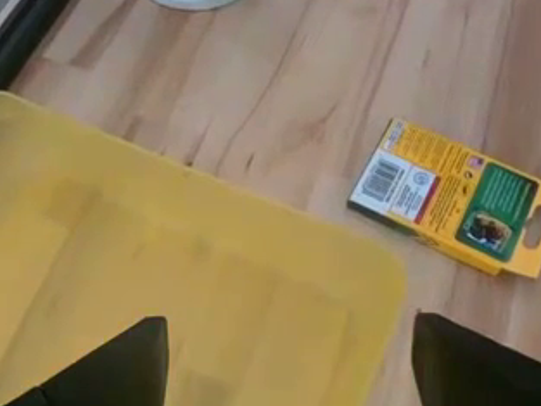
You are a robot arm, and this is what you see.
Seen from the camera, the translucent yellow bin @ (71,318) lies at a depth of 0.32 m.
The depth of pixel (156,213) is 0.35 m.
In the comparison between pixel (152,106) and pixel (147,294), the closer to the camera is pixel (147,294).
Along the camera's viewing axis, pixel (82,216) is 0.35 m out.
